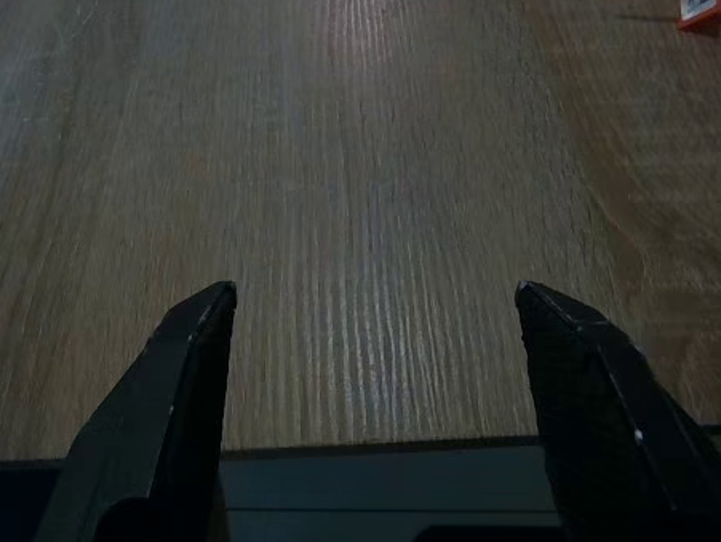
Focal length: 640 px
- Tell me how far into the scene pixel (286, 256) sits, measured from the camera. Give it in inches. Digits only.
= 7.9
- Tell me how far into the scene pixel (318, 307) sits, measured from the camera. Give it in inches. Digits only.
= 7.5
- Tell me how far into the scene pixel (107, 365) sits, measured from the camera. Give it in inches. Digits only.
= 7.2
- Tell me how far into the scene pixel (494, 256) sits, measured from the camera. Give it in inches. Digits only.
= 7.7
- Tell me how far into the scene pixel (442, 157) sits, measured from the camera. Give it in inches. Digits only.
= 8.6
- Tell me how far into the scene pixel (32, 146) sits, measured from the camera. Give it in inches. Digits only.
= 9.6
